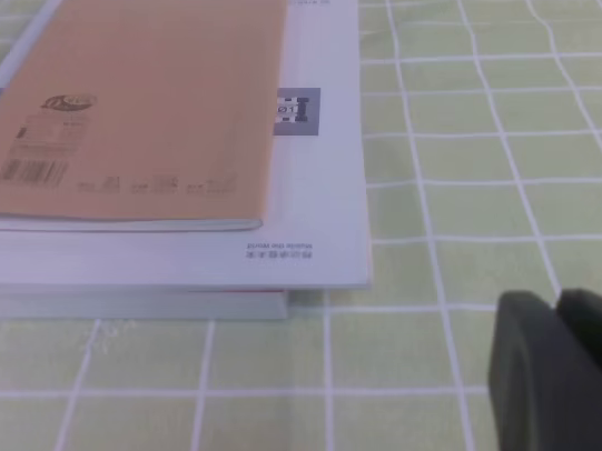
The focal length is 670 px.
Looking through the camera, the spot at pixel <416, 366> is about 25 cm away.
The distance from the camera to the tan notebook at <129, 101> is 34 cm.
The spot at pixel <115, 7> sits 42 cm from the camera.
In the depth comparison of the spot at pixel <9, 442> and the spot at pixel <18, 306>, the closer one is the spot at pixel <9, 442>.
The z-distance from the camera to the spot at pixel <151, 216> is 28 cm.
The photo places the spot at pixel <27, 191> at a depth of 29 cm.
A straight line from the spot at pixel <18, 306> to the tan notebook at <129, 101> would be 12 cm long.
